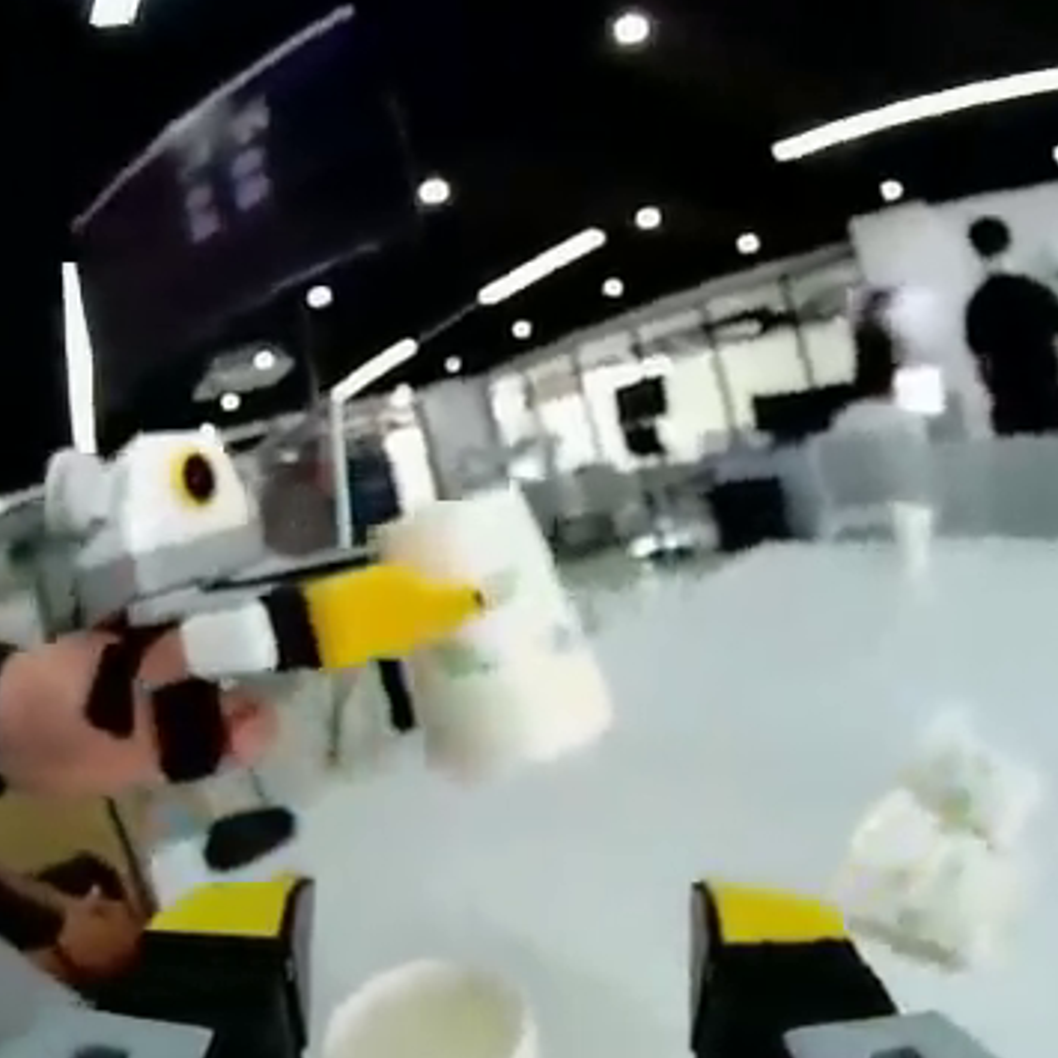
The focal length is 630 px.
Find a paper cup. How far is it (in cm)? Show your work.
Position in the image: (511, 692)
Edges: (459, 502), (528, 761)
Size in pixels = √((528 − 459)² + (761 − 502)²) = 268 px
Actual size ≈ 8.2 cm
Depth = focal length × actual size / size in pixels = 630 × 8.2 / 268 = 19.3 cm
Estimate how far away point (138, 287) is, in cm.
68.8
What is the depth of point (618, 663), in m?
0.79
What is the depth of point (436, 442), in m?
5.66
